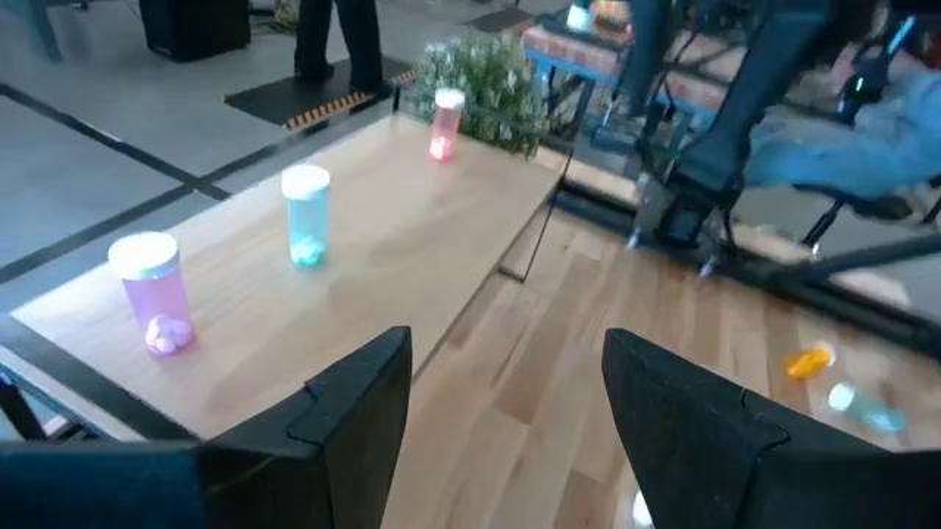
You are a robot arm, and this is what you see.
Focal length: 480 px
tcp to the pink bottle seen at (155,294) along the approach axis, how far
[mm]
105 millimetres

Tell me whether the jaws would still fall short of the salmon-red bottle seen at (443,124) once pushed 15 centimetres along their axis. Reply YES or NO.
YES

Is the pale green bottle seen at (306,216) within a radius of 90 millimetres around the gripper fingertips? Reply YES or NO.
NO

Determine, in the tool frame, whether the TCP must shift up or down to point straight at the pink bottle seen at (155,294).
down

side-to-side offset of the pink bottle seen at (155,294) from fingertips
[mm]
159 millimetres to the left

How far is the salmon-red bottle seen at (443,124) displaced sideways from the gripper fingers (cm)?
3.9 centimetres to the left

